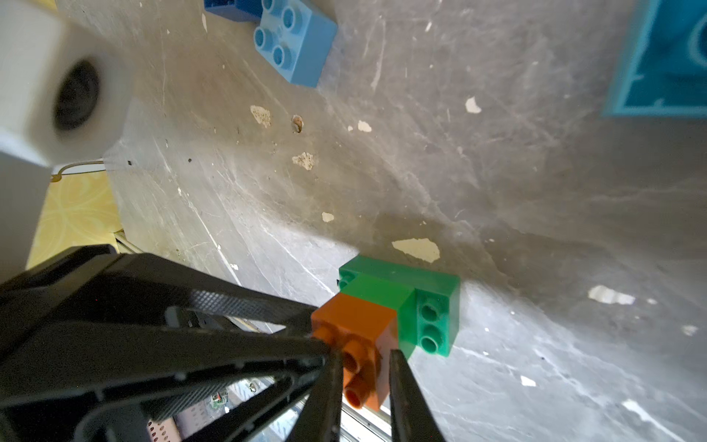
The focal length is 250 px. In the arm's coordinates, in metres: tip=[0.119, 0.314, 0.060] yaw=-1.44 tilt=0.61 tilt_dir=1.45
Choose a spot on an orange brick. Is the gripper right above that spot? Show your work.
Orange brick: at (355, 318)
Going straight down, the gripper lands at: (362, 364)
Error right in the image ≈ -0.007 m
Error up in the image ≈ 0.013 m
Image right, in the arm's axes = (cos(yaw), sin(yaw)) = (cos(-1.44), sin(-1.44)) = (0.130, -0.991)
Image up, in the arm's axes = (-sin(yaw), cos(yaw)) = (0.991, 0.130)
Move = error right · image right + error up · image up = -0.007 · (0.130, -0.991) + 0.013 · (0.991, 0.130) = (0.012, 0.009) m
Target = tip + move = (0.119, 0.314) + (0.012, 0.009) = (0.131, 0.323) m
Distance to move = √(0.012² + 0.009²) = 0.015 m
Lined up (within 0.02 m)? 0.015 < 0.02, so yes
